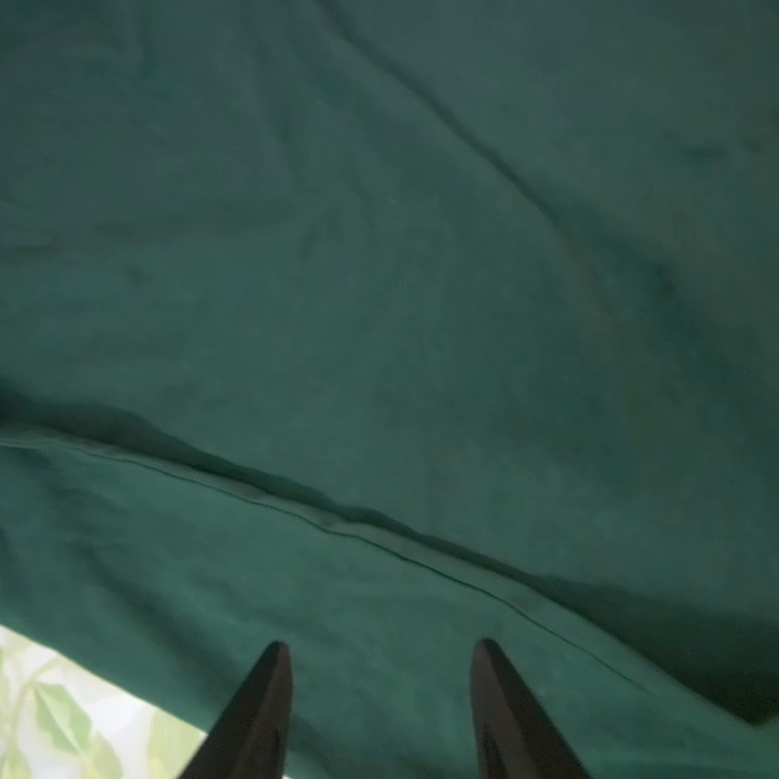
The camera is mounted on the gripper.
In the end effector's frame, what displacement reaches the green cloth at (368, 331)? Give it in mm. Digits only. Count left and down and forward as positive.
Answer:
(+7, -30, +119)
